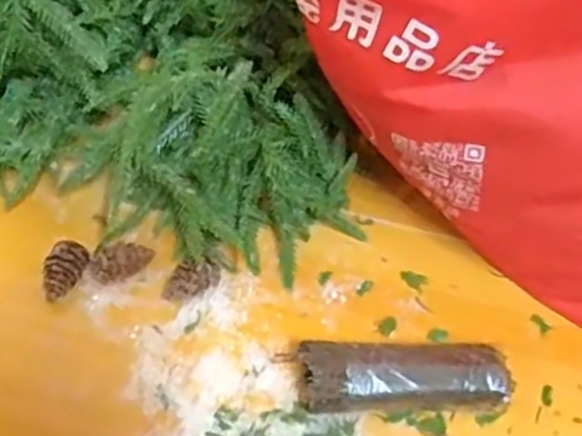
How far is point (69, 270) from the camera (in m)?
0.419
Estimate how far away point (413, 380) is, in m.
0.384
